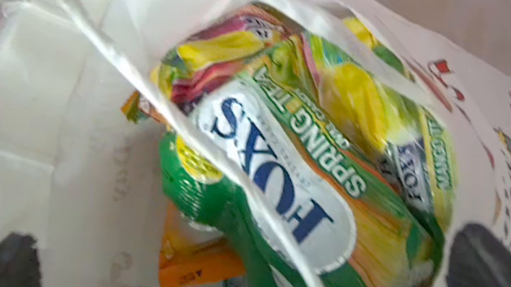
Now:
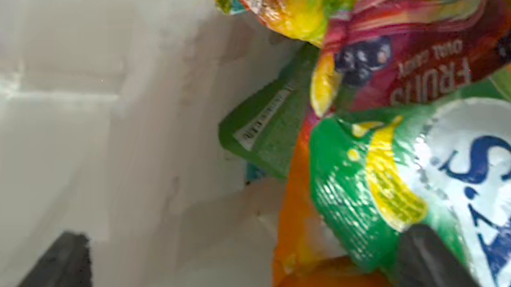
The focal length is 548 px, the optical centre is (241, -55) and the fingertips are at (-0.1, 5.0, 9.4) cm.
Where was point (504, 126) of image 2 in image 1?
[232, 90]
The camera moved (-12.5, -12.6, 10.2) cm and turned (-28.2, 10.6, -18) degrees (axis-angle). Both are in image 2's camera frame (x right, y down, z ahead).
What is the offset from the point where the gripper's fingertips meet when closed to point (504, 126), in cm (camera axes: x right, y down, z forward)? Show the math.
Same point in image 1: (232, 90)
Lens distortion: small
With the camera's turn undone = (232, 90) rotated by (28.2, -10.6, 18) degrees = (127, -208)
Parallax in x = 127 - 504 = -377 px
Pixels from centre = 127 - 241 = -114 px
Depth = (focal length * move right - pixels from centre * move ahead) / parallax = (548 * (-12.5) - (-114) * 10.2) / (-377) = (-6850 - (-1162.8)) / (-377) = -5687.2 / (-377) = 15.1 cm
Right of the camera ~ 7.3 cm
Down from the camera ~ 4.7 cm
From the fingertips = (right, down, depth) - fingertips = (7.3, 4.7, 15.1) - (-0.1, 5.0, 9.4) = (7.4, -0.3, 5.7) cm
Between the fingers? no
